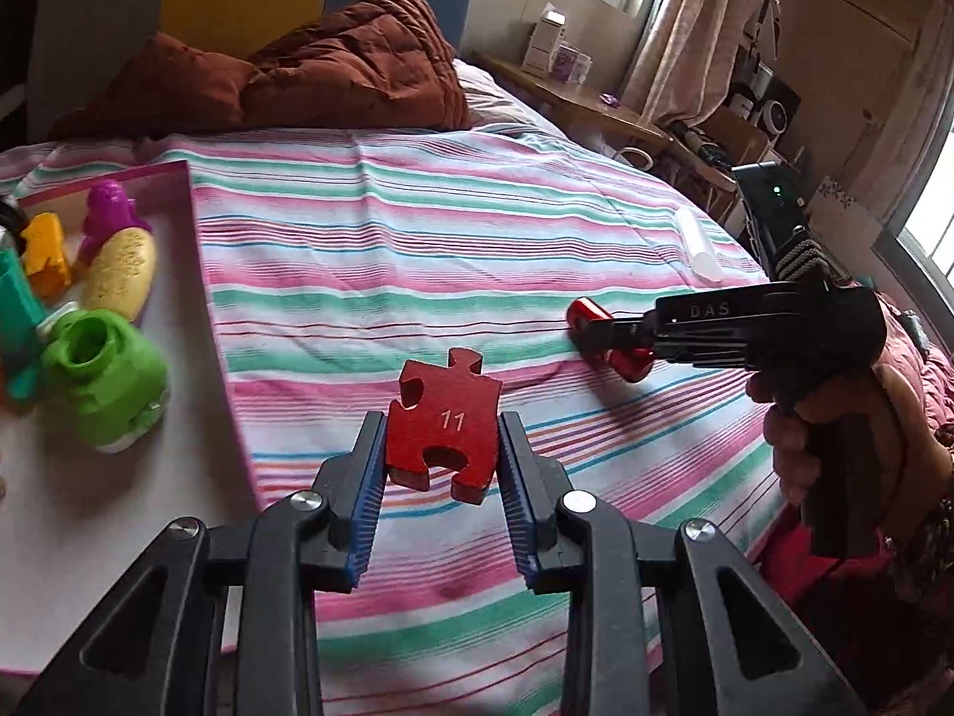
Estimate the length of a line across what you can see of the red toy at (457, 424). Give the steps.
Physical size ≈ 3.1 cm
Edges: (388, 421), (496, 427)
Size in pixels = √((496 - 388)² + (427 - 421)²) = 108 px
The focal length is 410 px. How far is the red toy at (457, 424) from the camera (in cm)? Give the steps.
Depth = focal length × physical size / size in pixels = 410 × 3.1 / 108 = 11.8 cm
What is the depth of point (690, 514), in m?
0.188
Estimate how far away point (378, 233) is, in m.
0.297
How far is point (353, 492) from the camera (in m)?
0.082
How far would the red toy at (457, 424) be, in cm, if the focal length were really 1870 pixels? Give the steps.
Depth = focal length × physical size / size in pixels = 1870 × 3.1 / 108 = 53.7 cm
